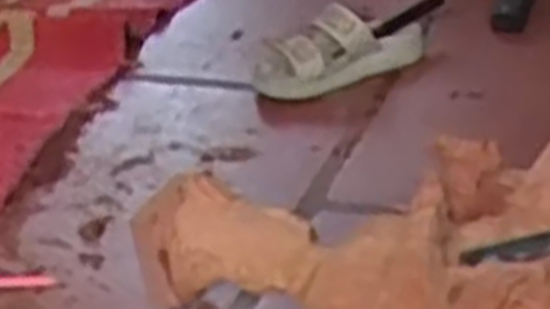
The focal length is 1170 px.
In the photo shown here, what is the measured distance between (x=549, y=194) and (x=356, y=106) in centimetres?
57.3

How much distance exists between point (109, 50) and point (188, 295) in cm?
62.3

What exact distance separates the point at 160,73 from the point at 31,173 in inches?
12.01

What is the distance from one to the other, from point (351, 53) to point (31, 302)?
0.529 meters

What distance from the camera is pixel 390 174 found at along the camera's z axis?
119.0 centimetres

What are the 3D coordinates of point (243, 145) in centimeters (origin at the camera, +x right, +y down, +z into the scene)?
(-3.5, -1.0, 128.7)

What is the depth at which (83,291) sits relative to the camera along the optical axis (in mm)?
1026

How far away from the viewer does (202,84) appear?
144.0cm

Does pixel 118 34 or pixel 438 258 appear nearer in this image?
pixel 438 258

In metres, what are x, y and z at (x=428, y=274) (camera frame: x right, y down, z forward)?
(0.103, 0.080, 0.777)

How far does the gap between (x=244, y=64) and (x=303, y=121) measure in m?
0.199

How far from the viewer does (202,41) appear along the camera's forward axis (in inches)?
61.57

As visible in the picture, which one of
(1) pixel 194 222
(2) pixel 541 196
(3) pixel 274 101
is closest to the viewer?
(2) pixel 541 196

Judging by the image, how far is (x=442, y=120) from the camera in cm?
129.5

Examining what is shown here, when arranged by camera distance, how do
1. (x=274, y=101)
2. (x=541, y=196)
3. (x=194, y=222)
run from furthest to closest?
(x=274, y=101)
(x=194, y=222)
(x=541, y=196)

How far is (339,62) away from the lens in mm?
1375

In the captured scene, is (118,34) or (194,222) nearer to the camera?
(194,222)

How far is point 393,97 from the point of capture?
4.459ft

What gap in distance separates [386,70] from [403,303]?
2.160 ft

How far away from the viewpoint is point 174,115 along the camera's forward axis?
4.398 feet

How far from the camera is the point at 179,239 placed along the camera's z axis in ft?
2.975

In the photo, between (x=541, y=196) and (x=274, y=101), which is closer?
(x=541, y=196)

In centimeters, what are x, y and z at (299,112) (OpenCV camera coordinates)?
(2.8, -4.8, 134.2)
